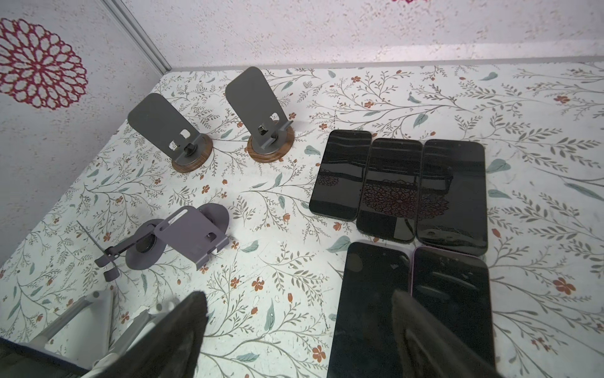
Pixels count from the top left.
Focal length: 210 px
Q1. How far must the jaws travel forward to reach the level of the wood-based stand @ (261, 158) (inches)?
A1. approximately 11.8 in

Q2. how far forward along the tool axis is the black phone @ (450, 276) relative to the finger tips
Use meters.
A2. approximately 0.097 m

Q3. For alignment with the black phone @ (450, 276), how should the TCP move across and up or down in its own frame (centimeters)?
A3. 16.4 cm to the right; 9.9 cm down

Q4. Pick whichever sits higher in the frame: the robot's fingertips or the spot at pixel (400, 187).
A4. the spot at pixel (400, 187)

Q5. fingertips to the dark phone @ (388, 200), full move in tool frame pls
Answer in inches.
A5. 4.9 in to the right; 2.4 in down; 7.2 in forward

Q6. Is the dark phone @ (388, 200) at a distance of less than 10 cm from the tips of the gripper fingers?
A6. nope

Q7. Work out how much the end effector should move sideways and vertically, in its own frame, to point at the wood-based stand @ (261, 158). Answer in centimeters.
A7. 6.6 cm to the left; 4.7 cm down

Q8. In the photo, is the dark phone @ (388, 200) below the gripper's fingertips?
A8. nope

